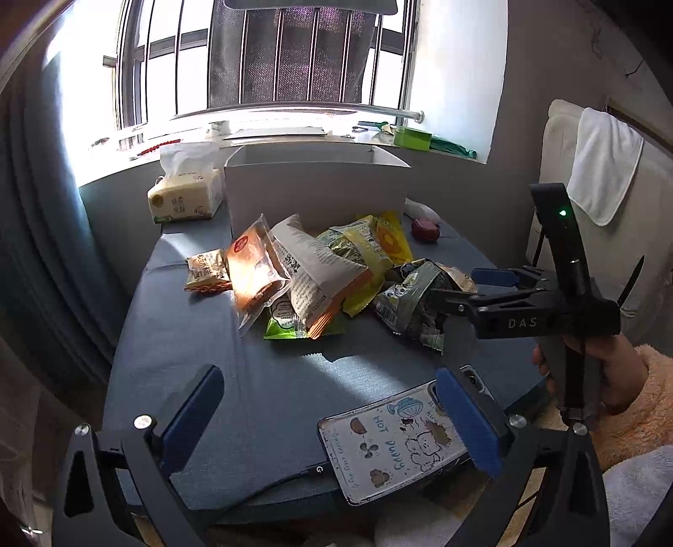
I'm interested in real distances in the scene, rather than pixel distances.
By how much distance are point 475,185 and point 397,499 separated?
84.8 centimetres

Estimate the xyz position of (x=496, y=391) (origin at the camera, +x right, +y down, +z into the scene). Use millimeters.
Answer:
(171, 104, 213)

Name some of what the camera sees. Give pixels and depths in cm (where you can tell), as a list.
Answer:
- blue table (261, 379): 21.5 cm
- orange clear-wrapped packet (253, 269)
- white bag (316, 269): 23.8 cm
- cartoon case (400, 442): 16.9 cm
- tissue pack (185, 198): 40.2 cm
- white box (316, 189): 36.1 cm

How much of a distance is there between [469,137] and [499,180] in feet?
0.594

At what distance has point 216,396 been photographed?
0.095 meters

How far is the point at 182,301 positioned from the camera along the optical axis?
0.278 meters

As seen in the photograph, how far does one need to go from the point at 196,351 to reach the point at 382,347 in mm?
188

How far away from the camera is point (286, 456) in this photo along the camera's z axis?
0.166 metres

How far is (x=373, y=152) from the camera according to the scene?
0.516m

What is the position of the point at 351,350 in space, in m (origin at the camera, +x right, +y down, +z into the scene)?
(0.019, 0.058, 0.249)

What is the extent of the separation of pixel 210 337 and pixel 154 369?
0.071 m

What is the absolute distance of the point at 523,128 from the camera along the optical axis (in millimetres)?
561

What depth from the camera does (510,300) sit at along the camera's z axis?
6.11 inches

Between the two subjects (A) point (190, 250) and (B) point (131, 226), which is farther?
(B) point (131, 226)

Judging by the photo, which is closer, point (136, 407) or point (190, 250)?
point (136, 407)

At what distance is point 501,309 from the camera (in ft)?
0.477

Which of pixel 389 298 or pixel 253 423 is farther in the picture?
pixel 389 298

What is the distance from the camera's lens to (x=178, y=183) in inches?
15.39
